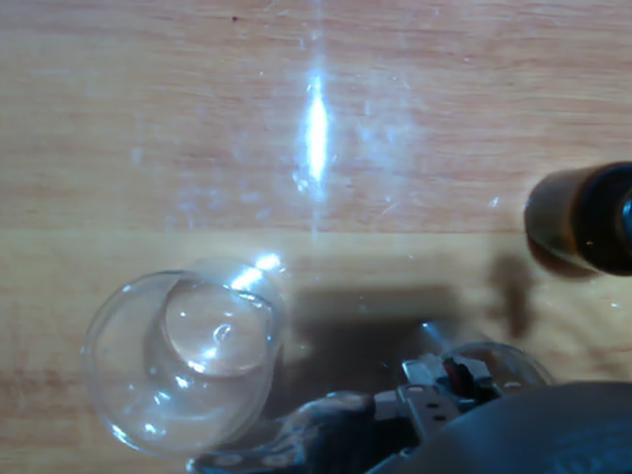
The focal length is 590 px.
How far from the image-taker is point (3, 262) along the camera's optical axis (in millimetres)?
353

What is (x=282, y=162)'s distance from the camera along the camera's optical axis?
1.147ft

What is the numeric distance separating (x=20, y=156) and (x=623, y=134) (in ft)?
1.152

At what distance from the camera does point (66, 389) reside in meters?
0.356

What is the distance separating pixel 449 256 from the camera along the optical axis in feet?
1.150

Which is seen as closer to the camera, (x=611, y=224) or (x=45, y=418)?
(x=611, y=224)

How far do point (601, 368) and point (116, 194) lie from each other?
304mm

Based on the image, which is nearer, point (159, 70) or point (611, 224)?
point (611, 224)

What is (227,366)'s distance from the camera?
1.158ft

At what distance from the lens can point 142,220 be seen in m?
0.352

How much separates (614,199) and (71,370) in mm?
306

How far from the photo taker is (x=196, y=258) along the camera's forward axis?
352 mm

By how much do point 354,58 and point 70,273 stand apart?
20.7 centimetres

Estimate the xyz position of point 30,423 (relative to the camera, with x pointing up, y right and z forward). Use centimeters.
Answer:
(-10.9, -16.6, 35.6)

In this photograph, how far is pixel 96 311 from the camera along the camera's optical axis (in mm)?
354

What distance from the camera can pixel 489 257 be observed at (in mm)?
350

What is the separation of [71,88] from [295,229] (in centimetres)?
15.1

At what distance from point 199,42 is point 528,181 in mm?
208

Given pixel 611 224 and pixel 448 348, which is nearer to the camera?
pixel 611 224

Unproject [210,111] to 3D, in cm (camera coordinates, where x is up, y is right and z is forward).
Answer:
(7.3, -6.1, 34.9)

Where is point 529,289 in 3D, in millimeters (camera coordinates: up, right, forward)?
(-31, 128, 351)
